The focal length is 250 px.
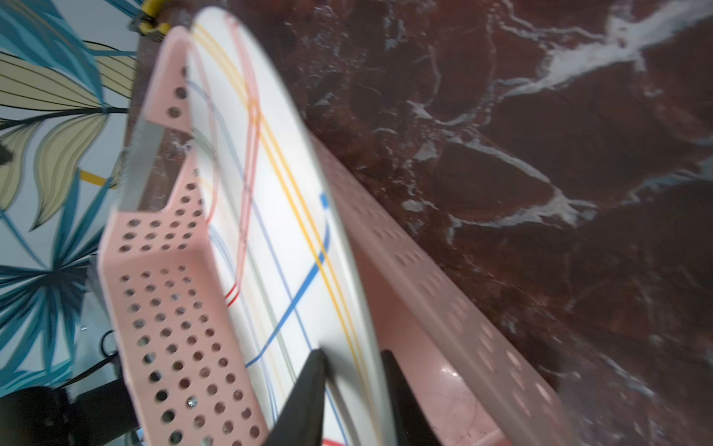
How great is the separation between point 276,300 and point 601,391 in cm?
15.9

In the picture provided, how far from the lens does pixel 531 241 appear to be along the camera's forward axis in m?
0.129

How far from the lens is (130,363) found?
0.193m

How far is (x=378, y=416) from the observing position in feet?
0.223

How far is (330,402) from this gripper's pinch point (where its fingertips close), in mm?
18

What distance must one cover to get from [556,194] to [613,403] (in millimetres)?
91

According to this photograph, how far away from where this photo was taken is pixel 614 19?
113mm

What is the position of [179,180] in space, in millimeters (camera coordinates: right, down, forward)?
(-127, -27, 187)

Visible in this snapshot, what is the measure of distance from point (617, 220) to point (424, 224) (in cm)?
8.6

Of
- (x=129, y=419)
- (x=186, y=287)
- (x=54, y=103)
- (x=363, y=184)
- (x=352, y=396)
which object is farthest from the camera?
(x=54, y=103)

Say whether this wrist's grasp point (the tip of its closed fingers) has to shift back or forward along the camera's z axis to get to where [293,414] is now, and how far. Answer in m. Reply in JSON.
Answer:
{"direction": "back", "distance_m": 0.032}

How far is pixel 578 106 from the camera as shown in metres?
0.120

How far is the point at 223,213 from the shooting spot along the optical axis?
0.186 metres

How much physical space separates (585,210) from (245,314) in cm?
22.4

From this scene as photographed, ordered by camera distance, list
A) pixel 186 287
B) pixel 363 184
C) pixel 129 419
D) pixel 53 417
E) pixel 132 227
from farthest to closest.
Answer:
1. pixel 129 419
2. pixel 53 417
3. pixel 186 287
4. pixel 132 227
5. pixel 363 184

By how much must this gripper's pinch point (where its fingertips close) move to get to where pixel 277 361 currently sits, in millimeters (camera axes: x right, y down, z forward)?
(-46, 32, 62)

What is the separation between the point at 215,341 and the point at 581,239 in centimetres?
27.1

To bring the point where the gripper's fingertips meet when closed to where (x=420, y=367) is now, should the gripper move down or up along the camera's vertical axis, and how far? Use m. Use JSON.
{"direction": "down", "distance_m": 0.034}

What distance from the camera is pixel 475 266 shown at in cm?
14.2

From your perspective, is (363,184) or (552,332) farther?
(363,184)

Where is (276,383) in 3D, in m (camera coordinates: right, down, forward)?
(-0.049, 0.102, 0.167)

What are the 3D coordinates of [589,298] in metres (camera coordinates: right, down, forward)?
(0.112, 0.035, 0.117)

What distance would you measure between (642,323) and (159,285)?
320 mm

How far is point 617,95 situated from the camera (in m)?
0.113

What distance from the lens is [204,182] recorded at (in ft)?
0.629

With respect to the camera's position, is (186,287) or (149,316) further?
(186,287)
